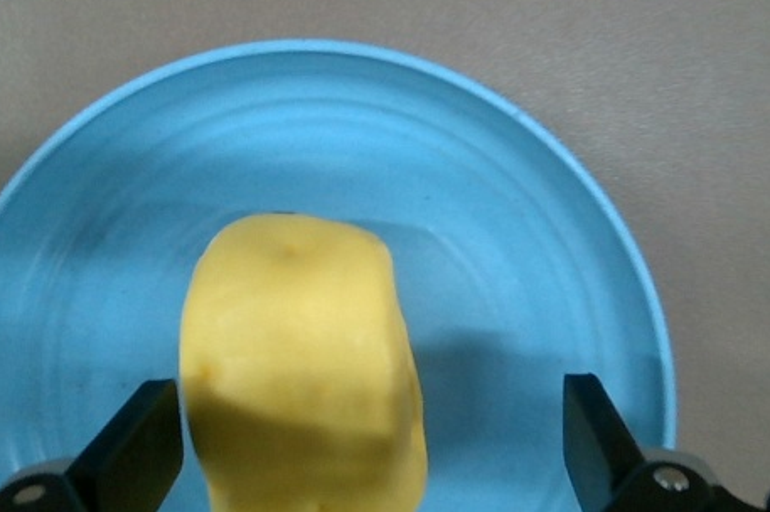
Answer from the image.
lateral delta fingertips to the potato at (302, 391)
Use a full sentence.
The left/right displacement of the potato at (302, 391) relative to the tool tip is 1.4 cm left.
